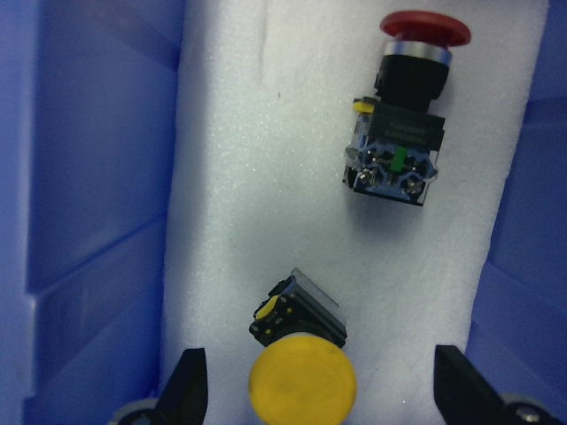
What's the remaining forward stroke to the red-capped button at pixel (439, 30)? -> 26 mm
Estimate depth: the yellow button at pixel (302, 384). -> 143 mm
How much does the wrist need to advance for the fingertips to be even with the white foam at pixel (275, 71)? -> 54 mm
What depth does the camera see the blue bin at pixel (89, 66) at? -> 125 mm
How far above or below the gripper's pointing line is the white foam in the wrist camera image? -> 122 mm up
